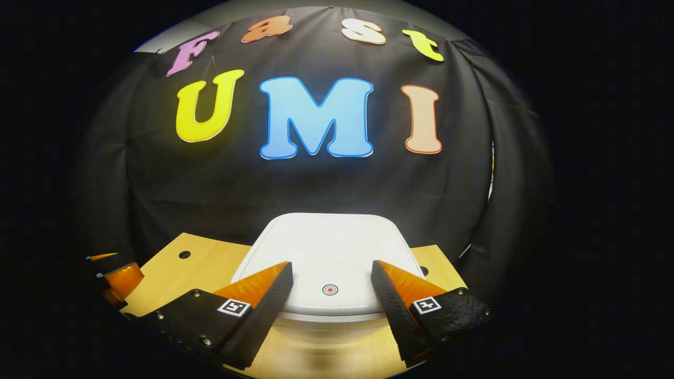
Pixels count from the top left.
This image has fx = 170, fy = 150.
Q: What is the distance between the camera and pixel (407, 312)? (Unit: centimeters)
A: Somewhere near 6.4 centimeters.
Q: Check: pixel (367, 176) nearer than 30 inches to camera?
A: yes
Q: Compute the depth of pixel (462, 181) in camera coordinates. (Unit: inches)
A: Pixel (462, 181) sits about 20.3 inches away.
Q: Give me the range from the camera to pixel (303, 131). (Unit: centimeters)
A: Estimated at 43.8 centimeters.
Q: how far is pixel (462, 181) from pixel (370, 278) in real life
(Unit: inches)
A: Around 24.4 inches, point to point.
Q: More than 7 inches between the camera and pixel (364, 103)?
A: yes
